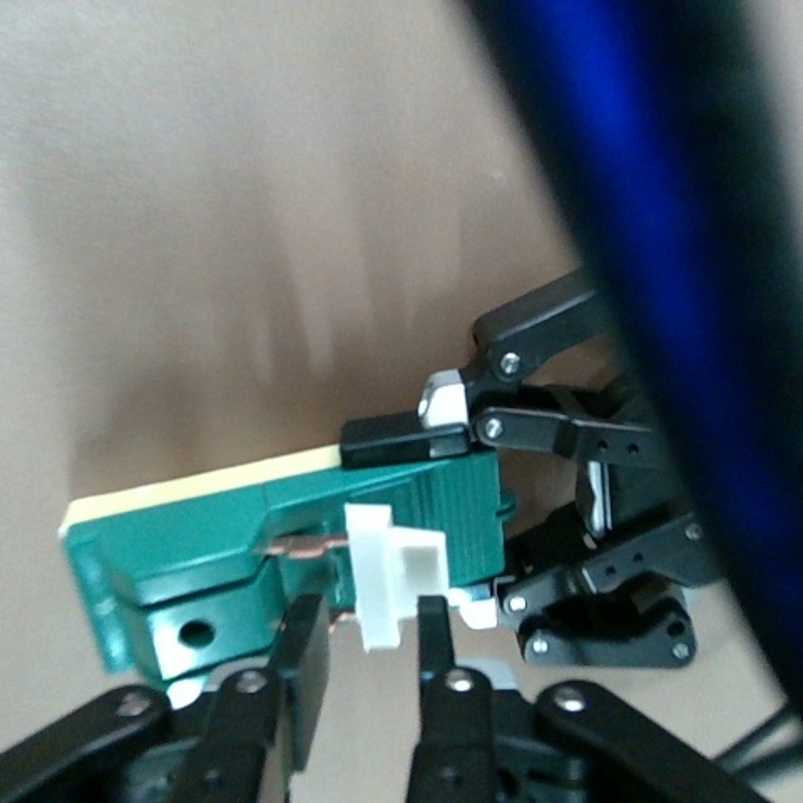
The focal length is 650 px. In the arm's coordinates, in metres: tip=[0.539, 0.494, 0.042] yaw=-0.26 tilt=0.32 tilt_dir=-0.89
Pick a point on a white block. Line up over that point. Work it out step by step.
White block: pixel (397, 577)
Where the gripper would land: (367, 627)
Error right in the image ≈ 0.010 m
Error up in the image ≈ 0.011 m
Image right, in the arm's axes = (cos(yaw), sin(yaw)) = (cos(-0.26), sin(-0.26)) = (0.966, -0.257)
Image up, in the arm's axes = (-sin(yaw), cos(yaw)) = (0.257, 0.966)
Move = error right × image right + error up × image up = 0.010 × (0.966, -0.257) + 0.011 × (0.257, 0.966) = (0.012, 0.008) m
Target = tip + move = (0.539, 0.494) + (0.012, 0.008) = (0.551, 0.502) m
Distance to move = √(0.012² + 0.008²) = 0.014 m
Lined up before moving (within 0.02 m)? 0.014 < 0.02, so yes
